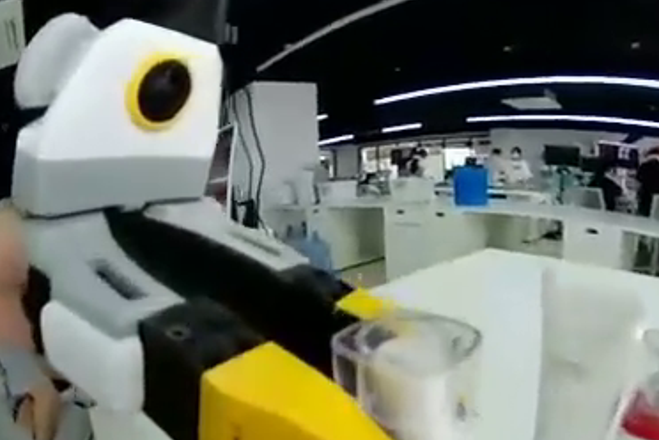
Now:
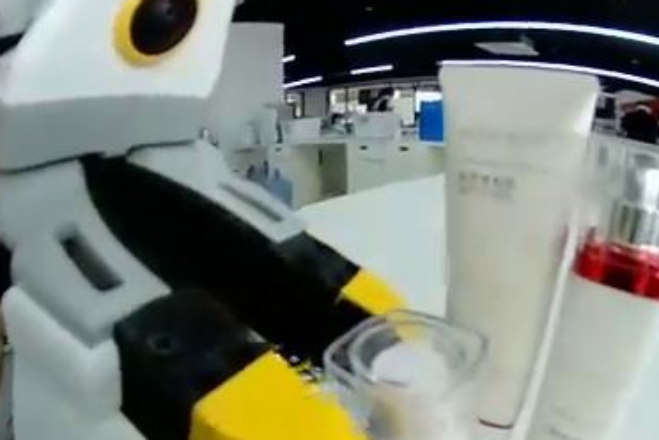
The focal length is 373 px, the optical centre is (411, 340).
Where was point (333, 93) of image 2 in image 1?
[365, 151]
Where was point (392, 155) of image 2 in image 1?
[429, 220]
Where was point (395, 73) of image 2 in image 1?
[424, 130]
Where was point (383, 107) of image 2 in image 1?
[415, 167]
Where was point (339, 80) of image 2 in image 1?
[370, 138]
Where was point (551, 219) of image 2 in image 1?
[610, 391]
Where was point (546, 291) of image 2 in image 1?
[603, 434]
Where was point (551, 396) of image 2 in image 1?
out of view
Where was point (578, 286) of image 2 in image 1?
[624, 438]
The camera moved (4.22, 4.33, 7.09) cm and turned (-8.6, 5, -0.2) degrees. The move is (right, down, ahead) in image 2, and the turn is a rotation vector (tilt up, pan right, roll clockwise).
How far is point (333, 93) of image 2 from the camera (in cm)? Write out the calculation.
Match in image 1: (365, 151)
Lens distortion: too large to triangulate
Depth ≈ 469.5 cm
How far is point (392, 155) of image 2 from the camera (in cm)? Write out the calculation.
Match in image 1: (429, 220)
Lens distortion: too large to triangulate
Depth ≈ 255.1 cm
